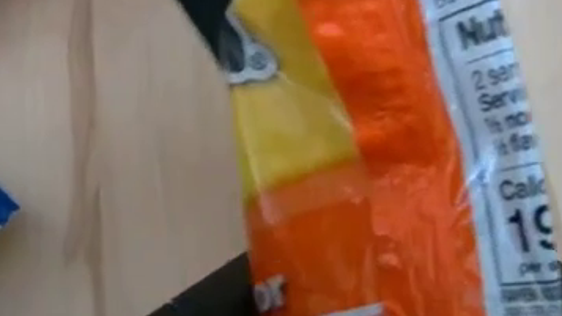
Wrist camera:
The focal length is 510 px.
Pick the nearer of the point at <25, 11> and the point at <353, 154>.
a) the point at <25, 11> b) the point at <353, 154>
b) the point at <353, 154>

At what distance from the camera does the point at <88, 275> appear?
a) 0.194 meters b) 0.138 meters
a) 0.194 meters

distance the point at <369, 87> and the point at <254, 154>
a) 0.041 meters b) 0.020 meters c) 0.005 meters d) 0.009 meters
b) 0.020 meters

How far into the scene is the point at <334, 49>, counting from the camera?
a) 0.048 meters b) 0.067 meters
b) 0.067 meters

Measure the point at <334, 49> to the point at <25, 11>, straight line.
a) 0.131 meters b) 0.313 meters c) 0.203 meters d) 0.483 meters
c) 0.203 meters

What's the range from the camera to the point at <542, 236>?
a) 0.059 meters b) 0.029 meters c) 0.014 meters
a) 0.059 meters

